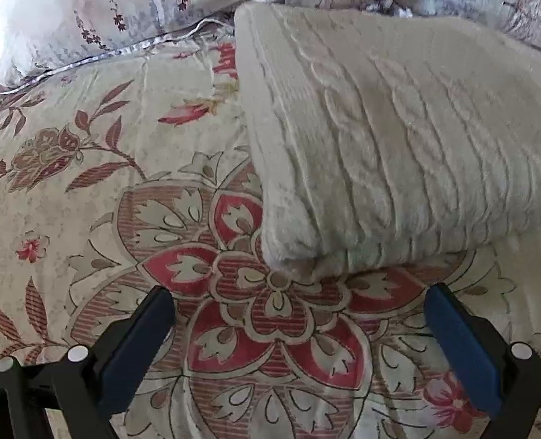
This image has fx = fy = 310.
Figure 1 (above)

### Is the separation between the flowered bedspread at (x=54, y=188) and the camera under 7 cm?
No.

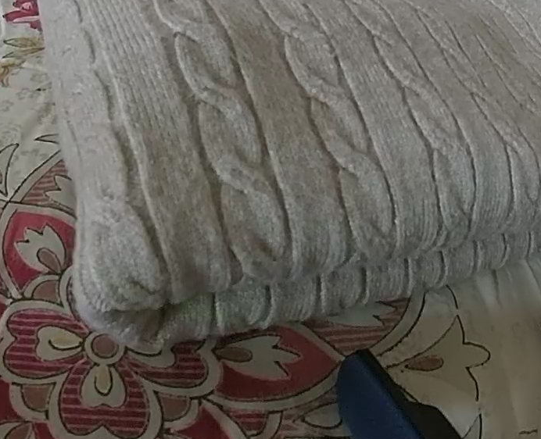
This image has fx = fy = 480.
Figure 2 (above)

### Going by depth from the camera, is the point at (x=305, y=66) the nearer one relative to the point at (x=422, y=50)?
Yes.

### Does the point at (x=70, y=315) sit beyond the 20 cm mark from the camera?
No.

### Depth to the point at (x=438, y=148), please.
11.4 cm.

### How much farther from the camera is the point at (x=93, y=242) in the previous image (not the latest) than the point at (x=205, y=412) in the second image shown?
3.4 cm.

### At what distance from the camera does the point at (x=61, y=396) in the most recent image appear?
10.0 cm.

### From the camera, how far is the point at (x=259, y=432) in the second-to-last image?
8.9 cm.

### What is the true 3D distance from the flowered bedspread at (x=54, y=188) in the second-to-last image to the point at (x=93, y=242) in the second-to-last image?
6.5 cm.

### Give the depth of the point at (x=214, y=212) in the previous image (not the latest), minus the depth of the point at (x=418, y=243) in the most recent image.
2.9 cm.

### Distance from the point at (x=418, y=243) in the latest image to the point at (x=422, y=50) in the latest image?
5.9 cm.

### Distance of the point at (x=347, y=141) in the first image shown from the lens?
9.8 cm.

